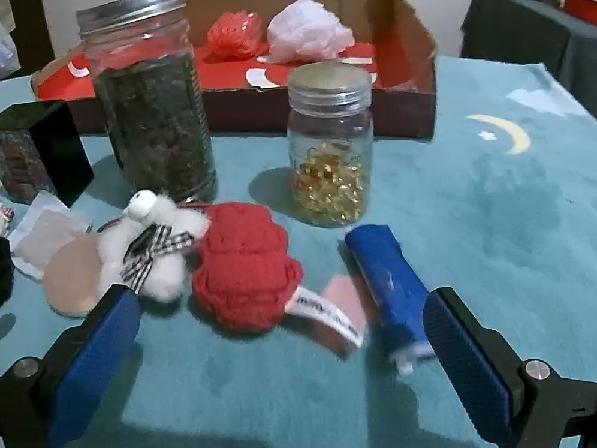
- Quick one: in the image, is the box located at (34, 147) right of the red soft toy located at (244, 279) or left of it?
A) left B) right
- A
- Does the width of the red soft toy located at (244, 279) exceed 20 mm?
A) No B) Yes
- B
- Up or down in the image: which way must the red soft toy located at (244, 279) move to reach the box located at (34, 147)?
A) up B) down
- A
